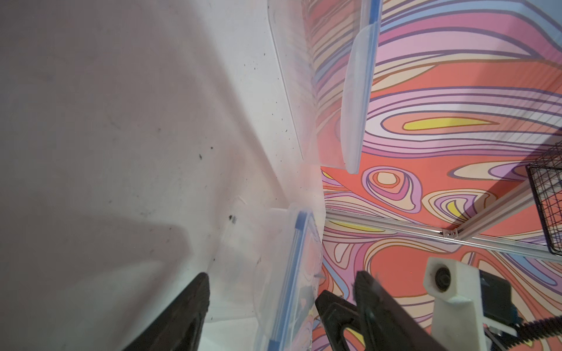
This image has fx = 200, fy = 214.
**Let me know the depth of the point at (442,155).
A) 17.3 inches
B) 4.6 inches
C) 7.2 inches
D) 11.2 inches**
A

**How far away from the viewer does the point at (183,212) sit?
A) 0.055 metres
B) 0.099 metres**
B

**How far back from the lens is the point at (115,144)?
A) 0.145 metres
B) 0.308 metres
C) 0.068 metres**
C

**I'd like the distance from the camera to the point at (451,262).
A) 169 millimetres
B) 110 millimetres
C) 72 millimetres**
A

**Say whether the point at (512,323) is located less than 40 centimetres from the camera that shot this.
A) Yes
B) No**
A

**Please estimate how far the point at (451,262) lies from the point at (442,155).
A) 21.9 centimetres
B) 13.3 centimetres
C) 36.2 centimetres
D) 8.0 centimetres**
C

